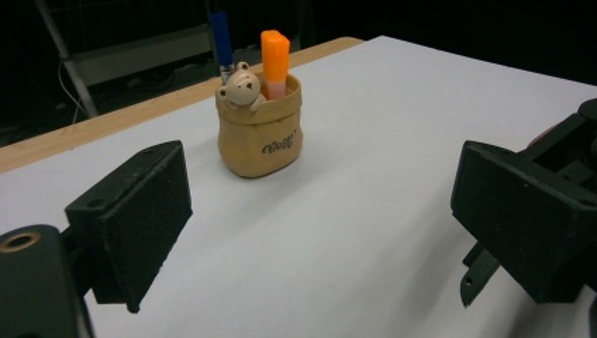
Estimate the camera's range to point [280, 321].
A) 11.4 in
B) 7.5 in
B
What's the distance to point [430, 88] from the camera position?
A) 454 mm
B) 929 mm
A
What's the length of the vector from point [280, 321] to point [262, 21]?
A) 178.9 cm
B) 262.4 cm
B
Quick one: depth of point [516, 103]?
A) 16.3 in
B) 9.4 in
A
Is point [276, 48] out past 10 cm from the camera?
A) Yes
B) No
A
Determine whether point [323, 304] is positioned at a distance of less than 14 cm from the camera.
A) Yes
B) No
B
